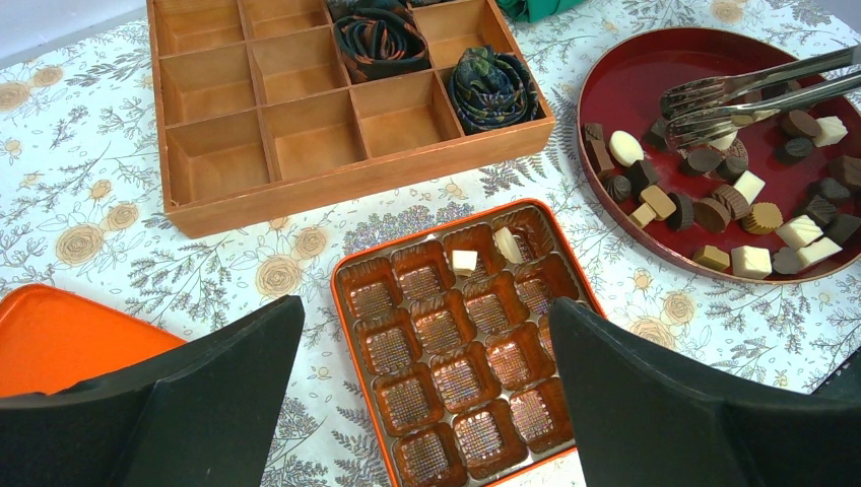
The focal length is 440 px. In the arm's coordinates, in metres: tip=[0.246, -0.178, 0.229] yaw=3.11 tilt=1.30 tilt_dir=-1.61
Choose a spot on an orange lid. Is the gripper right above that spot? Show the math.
Orange lid: pixel (70, 340)
Going straight down, the gripper lands at: (419, 385)
Gap right in the image: about -0.282 m
Gap up in the image: about 0.032 m
Image right, in the arm's axes = (cos(yaw), sin(yaw)) = (cos(3.11), sin(3.11)) = (-1.000, 0.032)
Image up, in the arm's axes = (-sin(yaw), cos(yaw)) = (-0.032, -1.000)
Move = gap right * image right + gap up * image up = -0.282 * (-1.000, 0.032) + 0.032 * (-0.032, -1.000) = (0.281, -0.041) m
Goal = tip + move = (0.246, -0.178) + (0.281, -0.041) = (0.527, -0.219) m
Length of the move = sqrt(0.281^2 + (-0.041)^2) = 0.284 m
Lined up (within 0.02 m)? 0.284 >= 0.02, so no
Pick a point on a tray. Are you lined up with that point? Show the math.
Tray: pixel (282, 146)
Going straight down, the gripper lands at: (419, 385)
Gap right in the image: about -0.138 m
Gap up in the image: about 0.223 m
Image right, in the arm's axes = (cos(yaw), sin(yaw)) = (cos(3.11), sin(3.11)) = (-1.000, 0.032)
Image up, in the arm's axes = (-sin(yaw), cos(yaw)) = (-0.032, -1.000)
Move = gap right * image right + gap up * image up = -0.138 * (-1.000, 0.032) + 0.223 * (-0.032, -1.000) = (0.131, -0.227) m
Goal = tip + move = (0.246, -0.178) + (0.131, -0.227) = (0.377, -0.405) m
Length of the move = sqrt(0.131^2 + (-0.227)^2) = 0.262 m
Lined up (within 0.02 m)? 0.262 >= 0.02, so no
